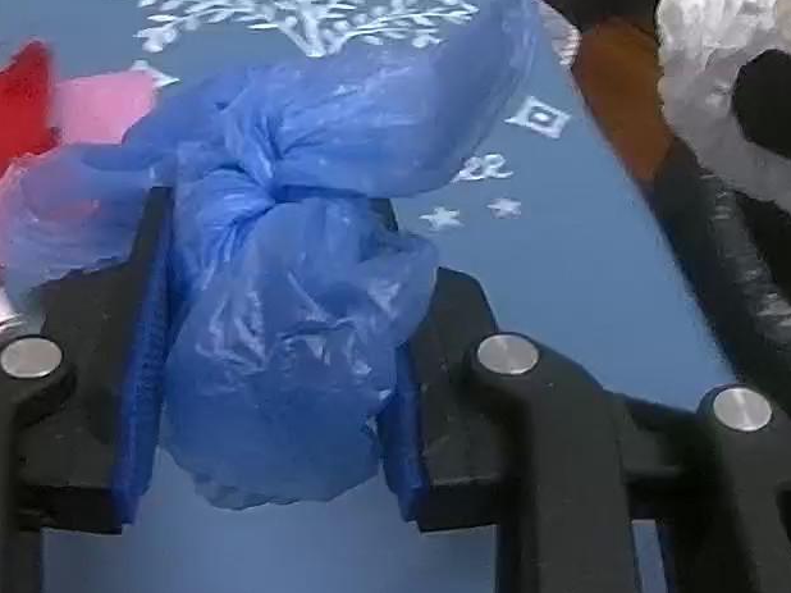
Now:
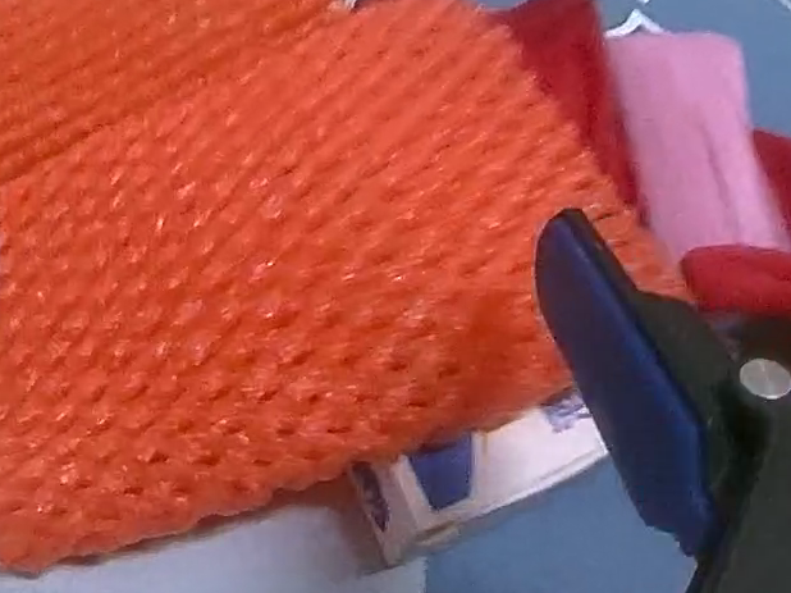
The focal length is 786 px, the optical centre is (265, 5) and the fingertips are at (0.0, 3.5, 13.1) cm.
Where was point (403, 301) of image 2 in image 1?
out of view
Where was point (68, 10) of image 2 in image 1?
out of view
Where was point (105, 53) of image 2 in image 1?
out of view
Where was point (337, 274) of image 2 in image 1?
out of view
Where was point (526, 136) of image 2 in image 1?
out of view
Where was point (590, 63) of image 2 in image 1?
[39, 102]
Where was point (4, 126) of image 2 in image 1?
out of view
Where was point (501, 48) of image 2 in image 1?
out of view
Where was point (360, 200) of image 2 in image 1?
out of view
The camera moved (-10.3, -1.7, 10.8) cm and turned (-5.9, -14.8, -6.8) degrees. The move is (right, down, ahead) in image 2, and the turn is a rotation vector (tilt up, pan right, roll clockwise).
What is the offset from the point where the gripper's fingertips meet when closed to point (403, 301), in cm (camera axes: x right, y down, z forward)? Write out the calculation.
Match in image 1: out of view, so can't triangulate
Estimated depth ≈ 13.4 cm
Right of the camera ≈ 2.5 cm
Down from the camera ≈ 5.4 cm
Offset = (right, down, depth) - fingertips = (2.5, 5.4, 13.4) - (0.0, 3.5, 13.1) = (2.5, 1.9, 0.3) cm
Would closing now pinch that exact spot? no
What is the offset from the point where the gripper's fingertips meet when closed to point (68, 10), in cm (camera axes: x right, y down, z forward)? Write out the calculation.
Match in image 1: out of view, so can't triangulate
Estimated depth ≈ 20.7 cm
Right of the camera = (x - centre x) * depth / focal length = (68 - 265) * 20.7 / 786 = -5.2 cm
Down from the camera = (y - centre y) * depth / focal length = (10 - 5) * 20.7 / 786 = 0.1 cm
Offset = (right, down, depth) - fingertips = (-5.2, 0.1, 20.7) - (0.0, 3.5, 13.1) = (-5.2, -3.4, 7.6) cm
Would closing now pinch that exact spot? no
